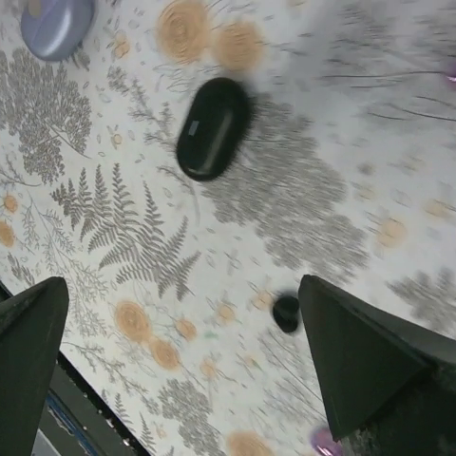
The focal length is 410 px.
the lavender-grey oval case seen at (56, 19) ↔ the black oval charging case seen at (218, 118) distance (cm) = 14.2
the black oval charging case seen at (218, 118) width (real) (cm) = 3.6
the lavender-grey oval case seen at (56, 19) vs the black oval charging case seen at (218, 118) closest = black oval charging case
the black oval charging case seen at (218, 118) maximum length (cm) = 6.4
